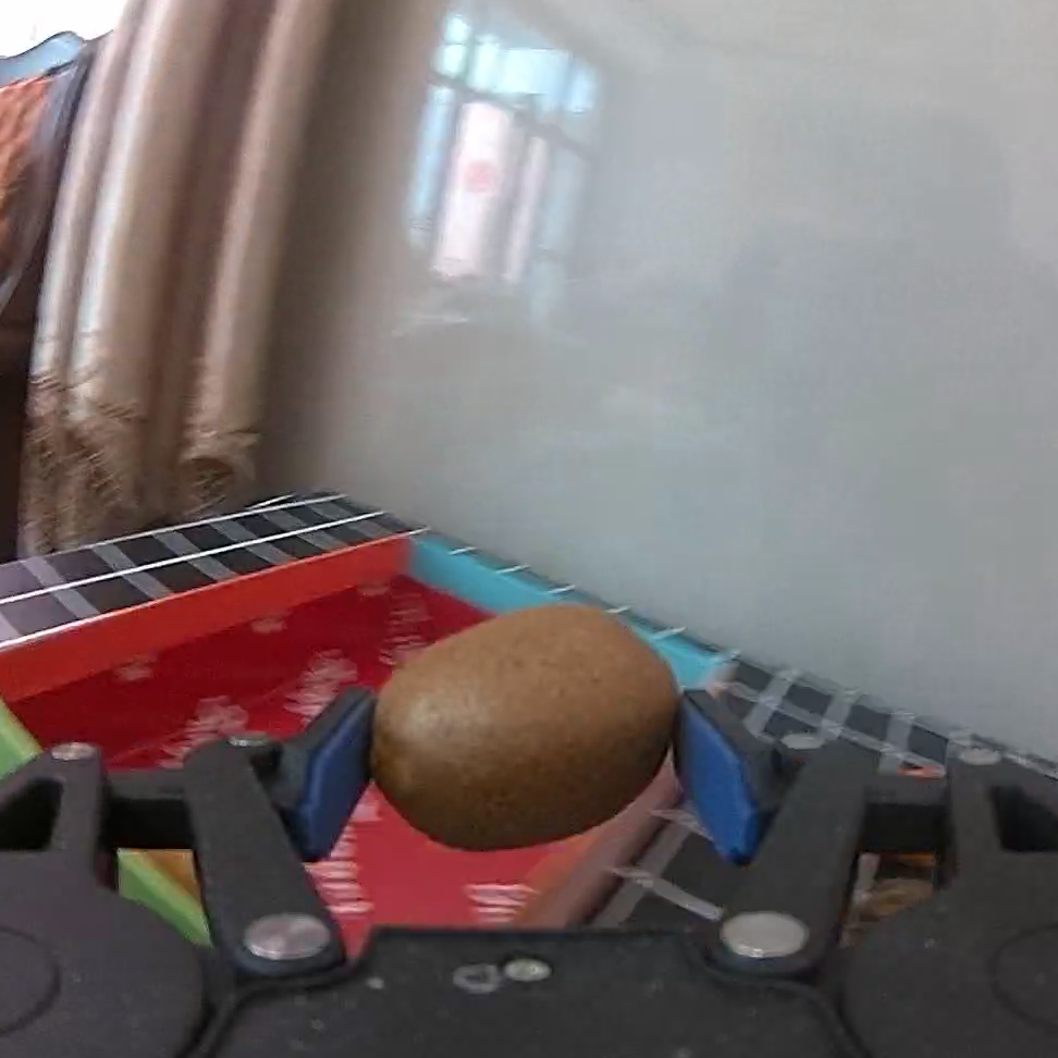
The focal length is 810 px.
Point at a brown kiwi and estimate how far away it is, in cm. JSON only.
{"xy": [525, 739], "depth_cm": 10.7}
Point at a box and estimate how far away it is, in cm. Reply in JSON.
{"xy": [191, 644], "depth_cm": 28.6}
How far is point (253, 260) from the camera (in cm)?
59.9
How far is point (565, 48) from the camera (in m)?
0.53
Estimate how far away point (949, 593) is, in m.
0.46
